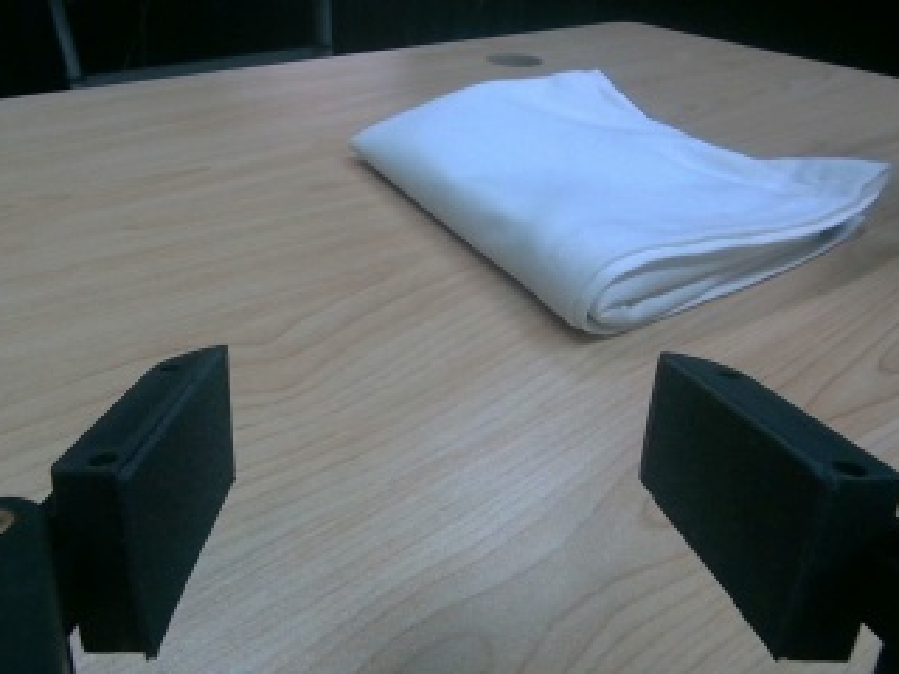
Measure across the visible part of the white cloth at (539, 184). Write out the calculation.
Actual size ≈ 20.7 cm
Endpoints: (368, 129), (793, 266)
Size in pixels = √((793 - 368)² + (266 - 129)²) = 447 px
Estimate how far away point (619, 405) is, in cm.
18.6
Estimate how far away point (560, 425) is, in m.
0.18
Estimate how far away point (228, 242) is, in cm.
26.5
